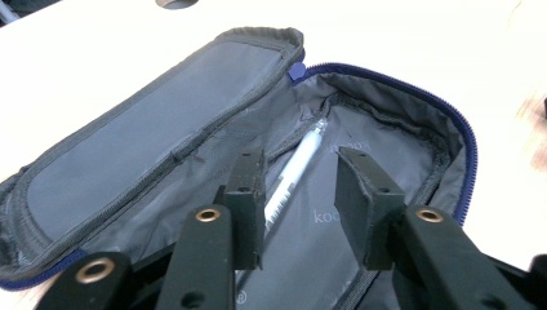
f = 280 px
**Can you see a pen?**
Yep.

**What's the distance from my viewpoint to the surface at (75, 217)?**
~6 inches.

